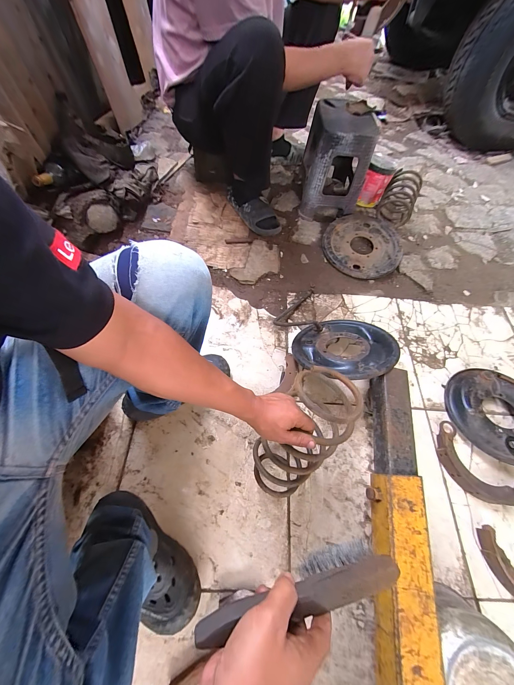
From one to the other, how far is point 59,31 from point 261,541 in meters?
1.637

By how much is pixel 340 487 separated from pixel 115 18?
77.30 inches

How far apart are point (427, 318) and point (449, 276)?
22.0cm

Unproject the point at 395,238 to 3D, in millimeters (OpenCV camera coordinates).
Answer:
(543, -408, 964)

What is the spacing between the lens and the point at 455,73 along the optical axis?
1.155 metres

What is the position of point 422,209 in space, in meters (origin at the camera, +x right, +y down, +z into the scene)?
(0.755, -0.607, 1.118)

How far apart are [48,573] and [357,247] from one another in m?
1.136

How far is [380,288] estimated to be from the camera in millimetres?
901

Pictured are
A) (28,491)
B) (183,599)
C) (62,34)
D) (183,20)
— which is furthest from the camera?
(62,34)

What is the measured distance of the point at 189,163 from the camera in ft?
3.777

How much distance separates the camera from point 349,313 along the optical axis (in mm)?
853

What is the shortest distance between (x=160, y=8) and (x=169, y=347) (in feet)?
2.951

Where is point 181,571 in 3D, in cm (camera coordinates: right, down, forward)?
(-14.8, 44.7, 48.0)

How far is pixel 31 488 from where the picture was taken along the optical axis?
0.272 m

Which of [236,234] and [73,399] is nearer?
[73,399]

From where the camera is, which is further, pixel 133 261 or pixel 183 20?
pixel 183 20

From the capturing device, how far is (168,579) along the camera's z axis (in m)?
0.470

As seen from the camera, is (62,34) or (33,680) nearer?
(33,680)

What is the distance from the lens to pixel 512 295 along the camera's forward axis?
90.3 cm

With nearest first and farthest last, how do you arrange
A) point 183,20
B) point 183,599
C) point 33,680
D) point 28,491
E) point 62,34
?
point 33,680 < point 28,491 < point 183,599 < point 183,20 < point 62,34

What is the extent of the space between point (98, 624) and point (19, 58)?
1.315 metres

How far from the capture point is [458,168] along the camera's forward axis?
127.1cm

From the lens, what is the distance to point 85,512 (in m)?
0.550
